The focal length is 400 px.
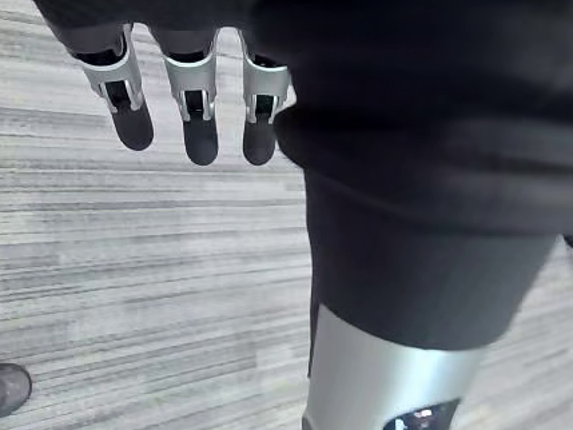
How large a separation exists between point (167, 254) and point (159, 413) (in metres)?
0.218

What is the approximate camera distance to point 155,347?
0.561 m

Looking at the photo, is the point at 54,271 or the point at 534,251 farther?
the point at 54,271

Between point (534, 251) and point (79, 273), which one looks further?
point (79, 273)

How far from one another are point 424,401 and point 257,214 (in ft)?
2.018

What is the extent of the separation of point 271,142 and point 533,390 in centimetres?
115.9

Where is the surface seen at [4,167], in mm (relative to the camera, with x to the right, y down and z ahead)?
(-363, -61, 510)

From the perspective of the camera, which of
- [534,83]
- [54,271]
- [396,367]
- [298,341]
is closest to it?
[534,83]

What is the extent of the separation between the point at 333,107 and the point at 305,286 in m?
0.657

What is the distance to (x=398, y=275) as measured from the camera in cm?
6.9

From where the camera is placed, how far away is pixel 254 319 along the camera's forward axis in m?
0.645

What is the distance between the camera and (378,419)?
3.04 inches

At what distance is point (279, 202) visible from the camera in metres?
0.715

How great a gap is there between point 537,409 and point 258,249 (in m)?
0.869

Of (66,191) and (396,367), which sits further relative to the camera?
(66,191)

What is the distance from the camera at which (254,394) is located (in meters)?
0.622

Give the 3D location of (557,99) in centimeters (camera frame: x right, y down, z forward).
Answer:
(3.6, -1.5, 5.5)

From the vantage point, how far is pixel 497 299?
73 mm

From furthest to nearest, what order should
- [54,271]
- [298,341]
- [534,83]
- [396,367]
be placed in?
[298,341] > [54,271] > [396,367] > [534,83]

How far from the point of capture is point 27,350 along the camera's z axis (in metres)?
0.486

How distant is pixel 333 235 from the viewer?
72mm

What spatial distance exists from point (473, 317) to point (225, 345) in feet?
1.915

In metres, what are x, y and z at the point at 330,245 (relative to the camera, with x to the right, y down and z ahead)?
(0.008, 0.005, 0.073)
